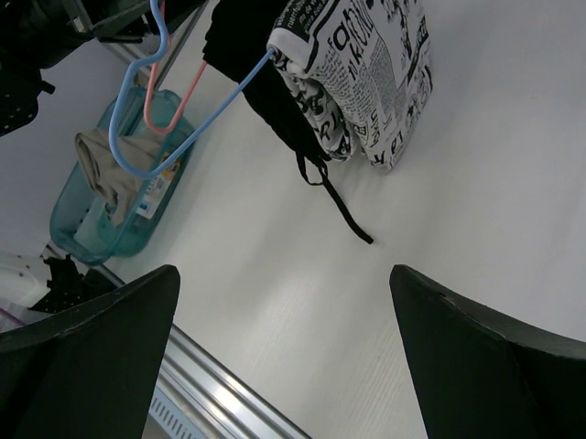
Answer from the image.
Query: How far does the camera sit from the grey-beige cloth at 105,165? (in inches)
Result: 27.9 in, roughly.
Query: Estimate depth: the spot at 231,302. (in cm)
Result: That's 57.2 cm.
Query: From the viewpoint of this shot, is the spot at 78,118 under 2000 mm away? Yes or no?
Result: Yes
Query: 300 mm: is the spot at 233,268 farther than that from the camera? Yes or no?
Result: Yes
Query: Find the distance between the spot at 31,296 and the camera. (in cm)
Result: The spot at 31,296 sits about 55.0 cm away.
